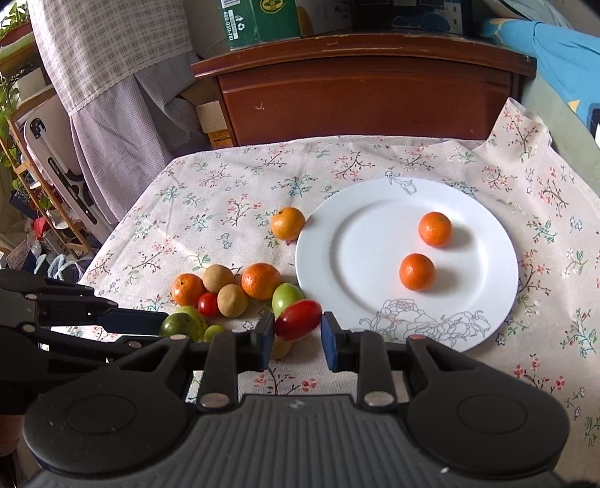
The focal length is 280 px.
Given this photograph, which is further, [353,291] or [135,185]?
[135,185]

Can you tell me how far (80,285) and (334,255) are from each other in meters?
0.214

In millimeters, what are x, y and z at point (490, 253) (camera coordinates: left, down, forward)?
(-177, 1, 209)

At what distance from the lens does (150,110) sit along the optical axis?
49.7 cm

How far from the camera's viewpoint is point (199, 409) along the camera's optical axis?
0.053 meters

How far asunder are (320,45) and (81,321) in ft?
1.227

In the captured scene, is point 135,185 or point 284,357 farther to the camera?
point 135,185

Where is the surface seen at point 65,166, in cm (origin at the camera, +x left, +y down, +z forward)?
(69.0, -25.6, 59.5)

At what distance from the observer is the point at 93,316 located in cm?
14.9

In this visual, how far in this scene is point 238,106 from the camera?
0.390 m

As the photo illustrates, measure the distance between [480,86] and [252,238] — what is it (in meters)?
0.355

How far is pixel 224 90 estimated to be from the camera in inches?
14.74

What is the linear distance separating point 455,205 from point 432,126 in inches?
6.08

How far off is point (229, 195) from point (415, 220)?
0.234 m

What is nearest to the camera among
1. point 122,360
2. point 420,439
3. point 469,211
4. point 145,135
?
point 420,439

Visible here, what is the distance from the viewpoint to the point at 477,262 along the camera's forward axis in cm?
21.1

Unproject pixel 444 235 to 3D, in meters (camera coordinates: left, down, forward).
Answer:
(-0.130, -0.015, 0.219)

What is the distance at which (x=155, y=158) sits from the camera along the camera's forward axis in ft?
1.835

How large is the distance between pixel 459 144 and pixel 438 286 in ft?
0.770

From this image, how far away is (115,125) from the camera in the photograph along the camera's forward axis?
49.3cm

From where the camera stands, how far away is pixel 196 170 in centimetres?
42.5

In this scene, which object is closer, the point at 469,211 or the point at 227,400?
the point at 227,400

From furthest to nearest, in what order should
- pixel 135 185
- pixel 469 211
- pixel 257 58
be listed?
pixel 135 185 → pixel 257 58 → pixel 469 211
